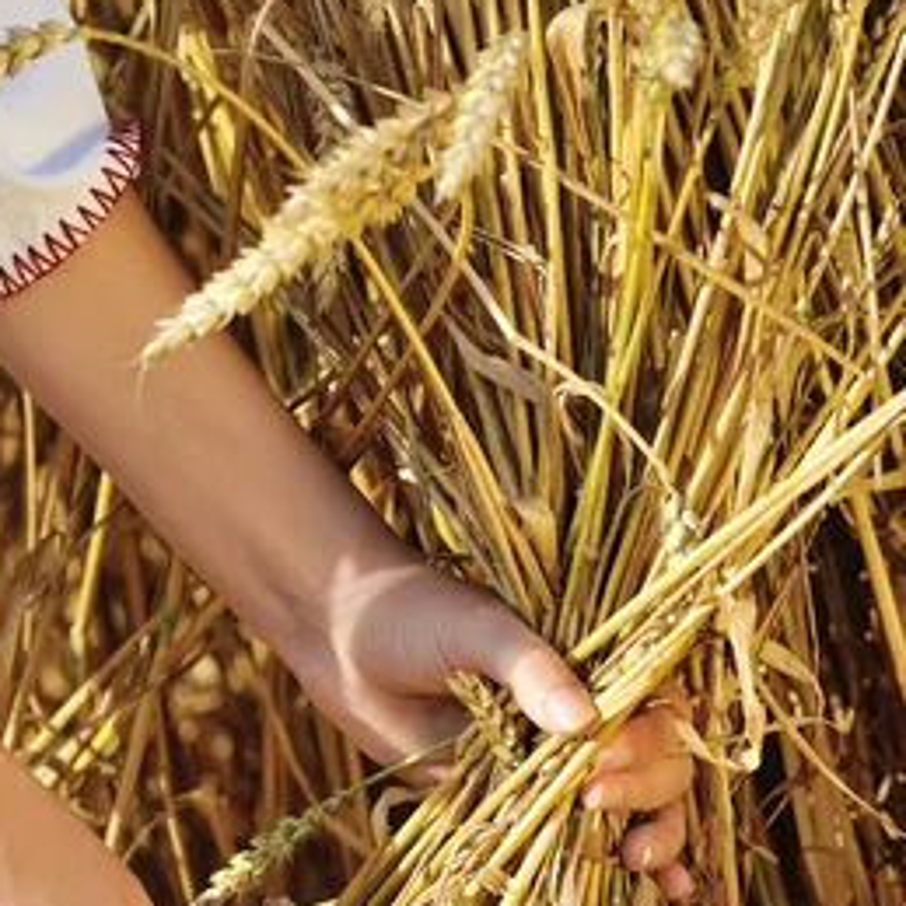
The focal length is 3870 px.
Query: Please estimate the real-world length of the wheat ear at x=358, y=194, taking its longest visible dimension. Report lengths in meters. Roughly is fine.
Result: Best guess, 0.12 meters.
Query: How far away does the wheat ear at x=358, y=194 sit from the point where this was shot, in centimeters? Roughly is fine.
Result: The wheat ear at x=358, y=194 sits about 92 centimeters away.
